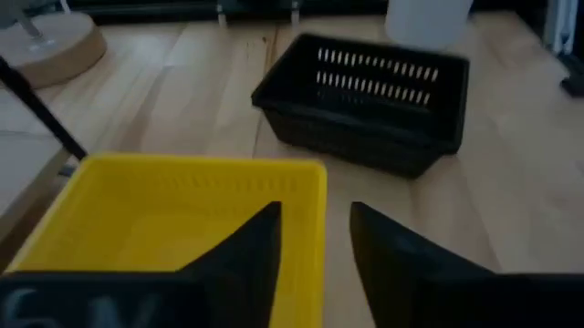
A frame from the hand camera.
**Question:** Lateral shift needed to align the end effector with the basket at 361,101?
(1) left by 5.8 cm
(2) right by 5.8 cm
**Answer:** (2) right by 5.8 cm

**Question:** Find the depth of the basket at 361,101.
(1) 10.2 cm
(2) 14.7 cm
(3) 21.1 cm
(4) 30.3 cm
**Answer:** (4) 30.3 cm

